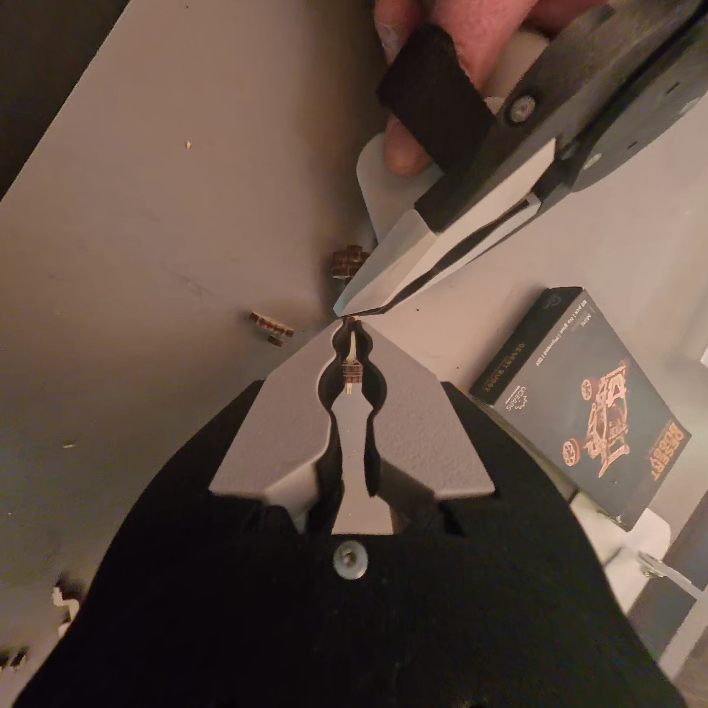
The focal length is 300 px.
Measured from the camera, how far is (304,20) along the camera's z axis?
132mm

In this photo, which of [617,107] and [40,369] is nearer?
[617,107]

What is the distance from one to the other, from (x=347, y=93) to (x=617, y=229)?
0.203 meters

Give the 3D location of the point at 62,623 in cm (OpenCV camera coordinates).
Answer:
(-14.7, 13.6, 14.9)

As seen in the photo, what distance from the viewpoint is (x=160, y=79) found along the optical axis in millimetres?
122

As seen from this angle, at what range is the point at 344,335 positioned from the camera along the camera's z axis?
4.80 inches

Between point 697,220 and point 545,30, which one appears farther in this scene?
point 697,220

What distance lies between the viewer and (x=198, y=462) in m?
0.069

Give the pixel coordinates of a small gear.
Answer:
[350,370]

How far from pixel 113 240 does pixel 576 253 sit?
26.7cm

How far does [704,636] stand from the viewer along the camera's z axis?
194.9cm

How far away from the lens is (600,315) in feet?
0.613

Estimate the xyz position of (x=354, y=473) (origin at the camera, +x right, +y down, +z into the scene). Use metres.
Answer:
(0.001, 0.075, 0.185)

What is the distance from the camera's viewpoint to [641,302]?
0.755ft

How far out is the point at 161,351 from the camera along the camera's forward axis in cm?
14.1

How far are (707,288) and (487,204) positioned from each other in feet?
0.965

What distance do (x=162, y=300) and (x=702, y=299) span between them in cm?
39.9

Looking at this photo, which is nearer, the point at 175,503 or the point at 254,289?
the point at 175,503
